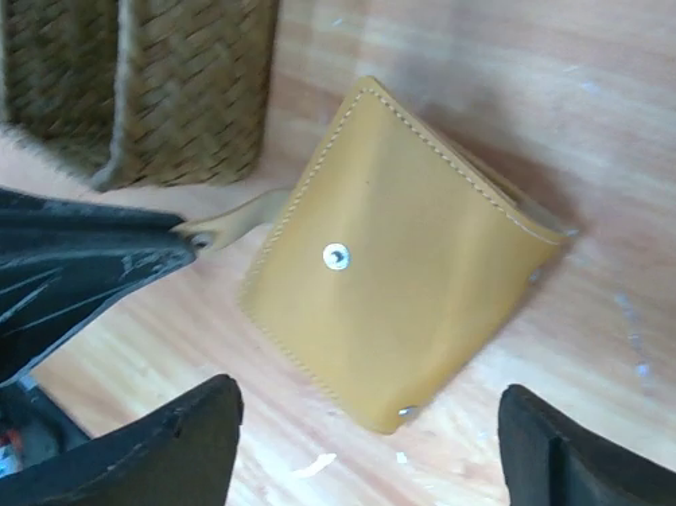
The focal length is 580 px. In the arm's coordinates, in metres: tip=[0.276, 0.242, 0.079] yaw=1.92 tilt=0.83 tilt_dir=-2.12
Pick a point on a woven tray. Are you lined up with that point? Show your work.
Woven tray: pixel (124, 81)
Spot straight below the gripper: (453, 345)
Offset right in the image ≈ -0.094 m
Offset up in the image ≈ 0.083 m
Image right, in the arm's axes = (cos(yaw), sin(yaw)) = (cos(1.92), sin(1.92)) = (-0.342, 0.940)
Image up, in the arm's axes = (-sin(yaw), cos(yaw)) = (-0.940, -0.342)
Move = offset right · image right + offset up · image up = -0.094 · (-0.342, 0.940) + 0.083 · (-0.940, -0.342) = (-0.046, -0.117) m
Goal = tip + move = (0.276, 0.242) + (-0.046, -0.117) = (0.230, 0.125) m
Distance to move = √((-0.046)² + (-0.117)²) = 0.126 m
Lined up (within 0.02 m)? 0.126 ≥ 0.02, so no
